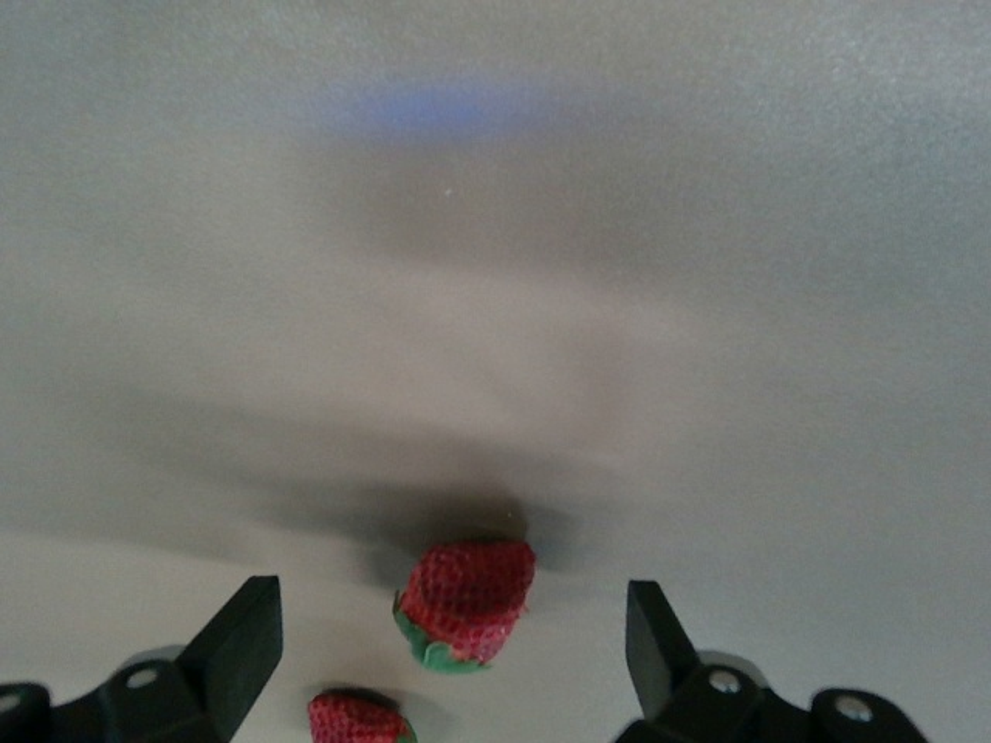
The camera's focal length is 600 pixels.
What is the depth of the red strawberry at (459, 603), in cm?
14.9
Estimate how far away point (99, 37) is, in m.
0.112
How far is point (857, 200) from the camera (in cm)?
12.5
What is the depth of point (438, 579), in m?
0.154
